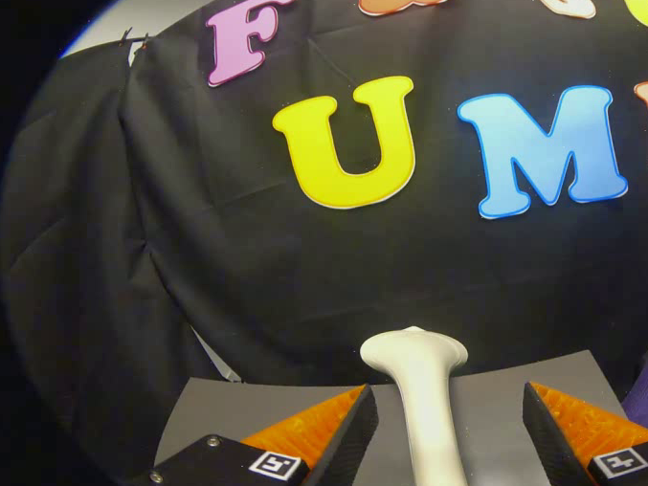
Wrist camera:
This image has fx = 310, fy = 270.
| the spot at <645, 211> z-depth (cm) | 47 |
| the grey desk at <497, 399> depth (from camera) (cm) | 22 |
| camera-to-spot at <613, 295> distance (cm) | 57 |
| the spot at <298, 55> vs the spot at <230, 221> nearer | spot at <298, 55> |
| viewer distance to the spot at <554, 266> (cm) | 59 |
| the spot at <554, 266> to the grey desk at <497, 399> dist (cm) | 55 |
| estimated depth of the spot at <636, 200> (cm) | 47 |
| distance between the spot at <367, 234> and the spot at <230, 221> (cm) | 33 |
